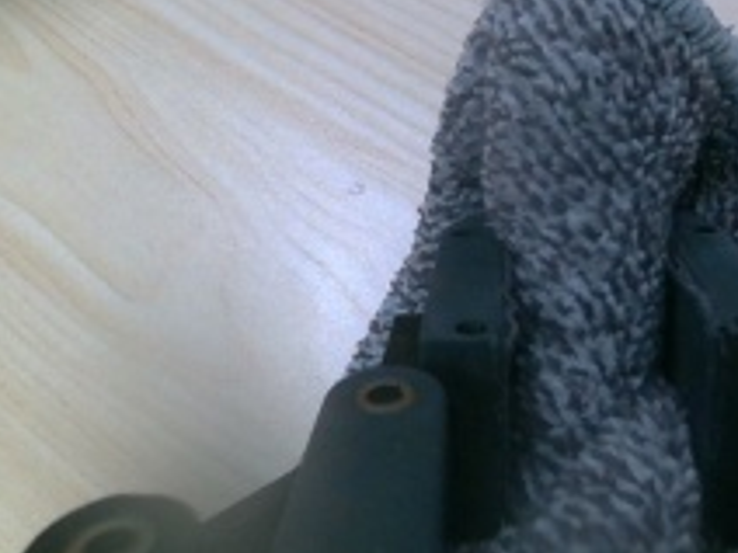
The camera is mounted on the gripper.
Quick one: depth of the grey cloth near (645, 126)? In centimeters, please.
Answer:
8.2 centimeters
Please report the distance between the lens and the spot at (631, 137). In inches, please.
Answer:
3.2 inches
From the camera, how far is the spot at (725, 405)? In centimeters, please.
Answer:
6.9 centimeters
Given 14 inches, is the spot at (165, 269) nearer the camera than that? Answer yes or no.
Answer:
Yes
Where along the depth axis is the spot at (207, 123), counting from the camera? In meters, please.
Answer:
0.193 meters
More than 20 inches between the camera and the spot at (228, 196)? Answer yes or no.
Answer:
No
